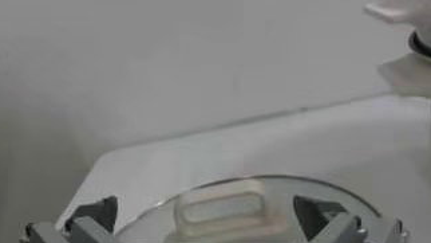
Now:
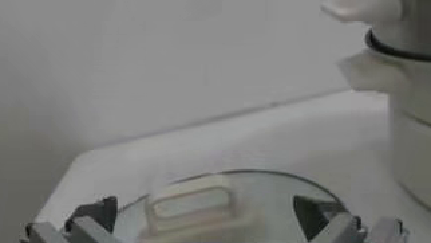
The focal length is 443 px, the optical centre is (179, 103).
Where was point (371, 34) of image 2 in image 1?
[415, 37]
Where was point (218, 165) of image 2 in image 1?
[249, 170]
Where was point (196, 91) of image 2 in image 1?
[223, 93]
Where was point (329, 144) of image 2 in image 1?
[364, 151]
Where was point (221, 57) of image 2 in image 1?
[251, 58]
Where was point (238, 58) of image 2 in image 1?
[268, 60]
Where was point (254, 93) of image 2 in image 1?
[284, 96]
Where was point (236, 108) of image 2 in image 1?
[264, 111]
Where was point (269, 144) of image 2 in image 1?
[300, 149]
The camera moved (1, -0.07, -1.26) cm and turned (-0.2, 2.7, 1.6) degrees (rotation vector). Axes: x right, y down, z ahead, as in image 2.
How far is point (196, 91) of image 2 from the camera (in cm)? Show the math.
Same point in image 1: (223, 93)
Lens distortion: small
Corrected for the turn = (223, 93) rotated by (0.2, -2.7, -1.6) degrees = (202, 91)
Parallax in x = 202 - 196 = 6 px, too small to triangulate
Depth by eye ~ 74.8 cm
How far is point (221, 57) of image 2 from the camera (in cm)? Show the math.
Same point in image 1: (251, 58)
Lens distortion: small
Corrected for the turn = (251, 58) rotated by (0.2, -2.7, -1.6) degrees = (228, 55)
Parallax in x = 228 - 221 = 7 px, too small to triangulate
Depth by eye ~ 72.7 cm
